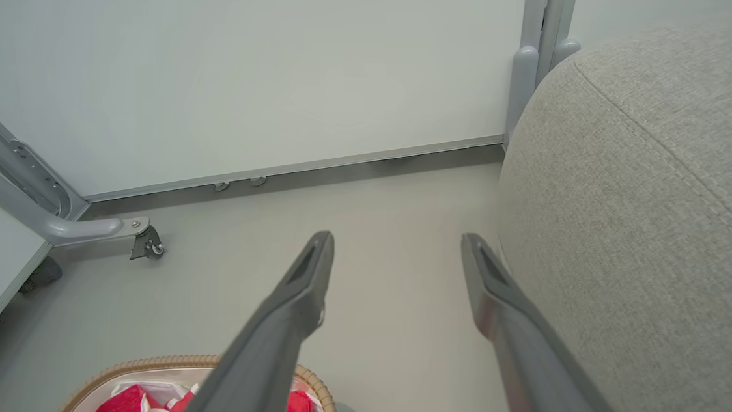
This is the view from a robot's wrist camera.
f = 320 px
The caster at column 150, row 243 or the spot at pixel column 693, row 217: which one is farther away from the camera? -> the caster at column 150, row 243
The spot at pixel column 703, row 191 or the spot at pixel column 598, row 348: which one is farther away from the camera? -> the spot at pixel column 598, row 348
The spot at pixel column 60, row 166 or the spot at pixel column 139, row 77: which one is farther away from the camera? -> the spot at pixel column 60, row 166
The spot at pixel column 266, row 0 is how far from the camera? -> about 0.475 m
